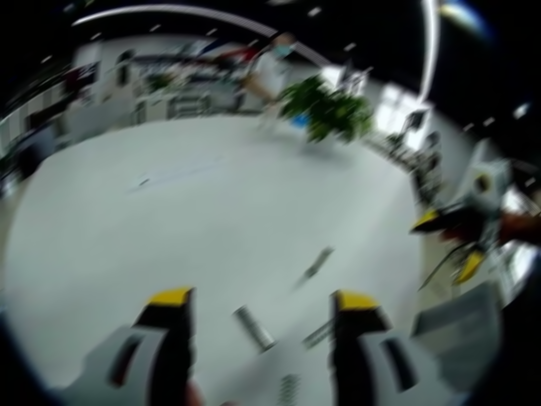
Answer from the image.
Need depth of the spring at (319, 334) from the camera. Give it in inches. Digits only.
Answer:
6.6
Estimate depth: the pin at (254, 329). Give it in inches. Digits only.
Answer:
6.4
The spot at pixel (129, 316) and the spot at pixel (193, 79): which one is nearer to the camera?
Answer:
spot at pixel (129, 316)
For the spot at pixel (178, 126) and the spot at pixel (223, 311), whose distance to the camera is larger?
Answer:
spot at pixel (178, 126)
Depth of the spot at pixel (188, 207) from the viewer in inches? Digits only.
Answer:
11.7
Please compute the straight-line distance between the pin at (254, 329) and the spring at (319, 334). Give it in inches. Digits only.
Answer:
3.0
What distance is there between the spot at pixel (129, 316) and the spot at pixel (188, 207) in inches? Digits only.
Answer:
8.3
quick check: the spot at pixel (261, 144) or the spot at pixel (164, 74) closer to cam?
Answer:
spot at pixel (261, 144)
